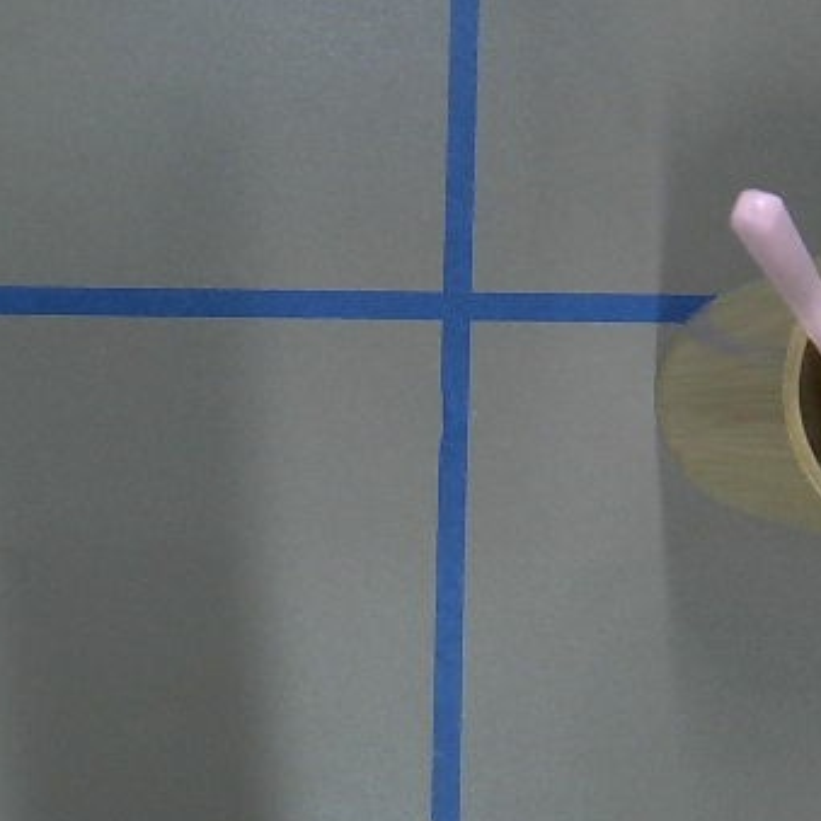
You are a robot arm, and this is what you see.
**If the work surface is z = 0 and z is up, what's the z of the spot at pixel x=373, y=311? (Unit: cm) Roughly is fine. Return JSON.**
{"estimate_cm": 0}

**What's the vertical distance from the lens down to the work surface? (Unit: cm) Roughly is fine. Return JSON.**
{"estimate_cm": 39}

